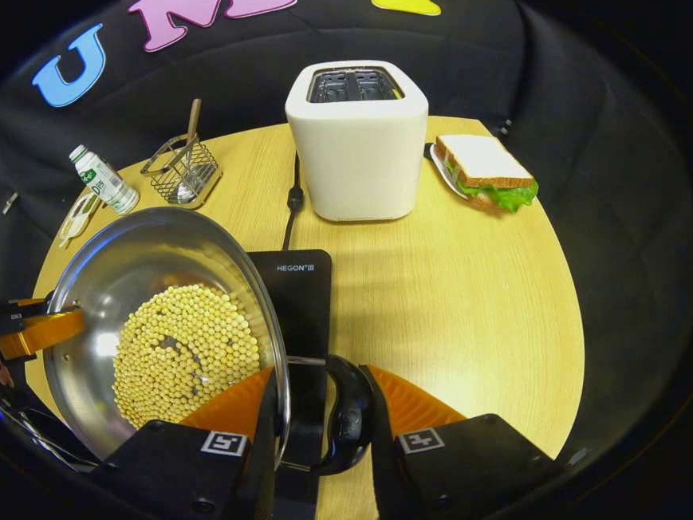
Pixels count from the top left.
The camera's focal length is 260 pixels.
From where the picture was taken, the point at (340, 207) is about 26.9 cm away.
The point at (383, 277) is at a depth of 26.1 cm.
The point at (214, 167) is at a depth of 36.8 cm.
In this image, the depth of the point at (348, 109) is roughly 16.2 cm.
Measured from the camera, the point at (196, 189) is 33.5 cm away.
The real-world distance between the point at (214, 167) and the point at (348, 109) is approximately 30.9 cm.
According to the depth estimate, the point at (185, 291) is 19.0 cm from the camera.
